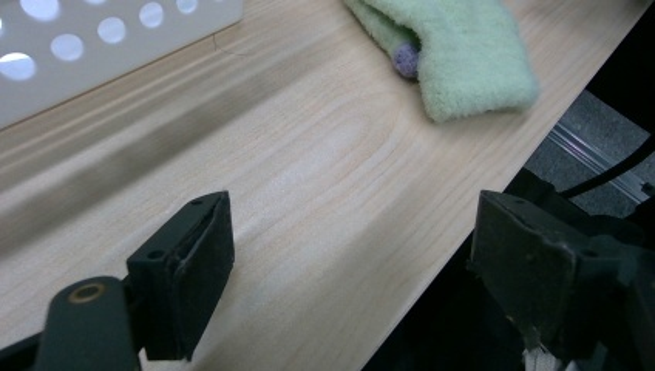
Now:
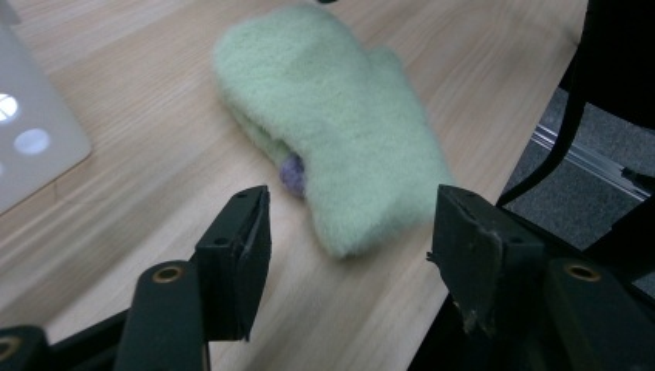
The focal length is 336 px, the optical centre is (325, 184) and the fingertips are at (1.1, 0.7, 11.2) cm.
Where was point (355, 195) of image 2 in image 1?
[462, 71]
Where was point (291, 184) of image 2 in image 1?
[404, 64]
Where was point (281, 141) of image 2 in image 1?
[405, 25]
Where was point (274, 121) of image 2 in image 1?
[401, 6]
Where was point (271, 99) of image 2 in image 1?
out of view
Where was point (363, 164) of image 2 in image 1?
[468, 52]
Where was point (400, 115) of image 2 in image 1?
[498, 23]
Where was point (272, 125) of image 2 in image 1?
[399, 10]
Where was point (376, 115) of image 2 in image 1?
[479, 19]
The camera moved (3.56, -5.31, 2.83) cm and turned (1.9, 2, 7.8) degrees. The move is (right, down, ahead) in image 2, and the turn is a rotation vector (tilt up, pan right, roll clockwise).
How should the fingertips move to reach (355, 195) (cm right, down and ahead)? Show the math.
In image 1: (462, 71)
Lens distortion: small
Corrected for the turn = (462, 71) rotated by (-1.9, -2, -7.8) degrees = (432, 68)
Parallax in y = 68 - 195 = -127 px
Pixels from centre = 68 - 184 = -116 px
Depth = (focal length * move down - pixels from centre * move ahead) / parallax = (336 * (-5.31) - (-116) * 2.83) / (-127) = (-1784.16 - (-328.28)) / (-127) = -1455.88 / (-127) = 11.5 cm
Right of the camera = (x - centre x) * depth / focal length = (355 - 325) * 11.5 / 336 = 1.0 cm
Down from the camera = (y - centre y) * depth / focal length = (195 - 184) * 11.5 / 336 = 0.4 cm
Offset = (right, down, depth) - fingertips = (1.0, 0.4, 11.5) - (1.1, 0.7, 11.2) = (-0.1, -0.3, 0.3) cm
Is that point where the fingertips would close? yes
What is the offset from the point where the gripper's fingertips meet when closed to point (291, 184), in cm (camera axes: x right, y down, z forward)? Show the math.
In image 1: (404, 64)
Lens distortion: small
Corrected for the turn = (404, 64) rotated by (-1.9, -2, -7.8) degrees = (375, 69)
Parallax in y = 69 - 184 = -115 px
Pixels from centre = 69 - 184 = -115 px
Depth = (focal length * move down - pixels from centre * move ahead) / parallax = (336 * (-5.31) - (-115) * 2.83) / (-115) = (-1784.16 - (-325.45)) / (-115) = -1458.71 / (-115) = 12.7 cm
Right of the camera = (x - centre x) * depth / focal length = (291 - 325) * 12.7 / 336 = -1.3 cm
Down from the camera = (y - centre y) * depth / focal length = (184 - 184) * 12.7 / 336 = 0.0 cm
Offset = (right, down, depth) - fingertips = (-1.3, 0.0, 12.7) - (1.1, 0.7, 11.2) = (-2.4, -0.7, 1.5) cm
Is that point where the fingertips would close? no
